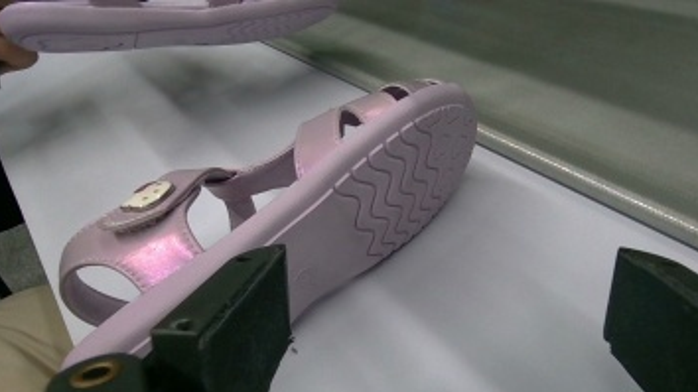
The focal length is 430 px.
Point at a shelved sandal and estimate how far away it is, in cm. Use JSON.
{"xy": [369, 182], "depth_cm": 14.8}
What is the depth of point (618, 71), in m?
0.261
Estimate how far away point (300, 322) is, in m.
0.180
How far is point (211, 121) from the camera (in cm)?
29.8
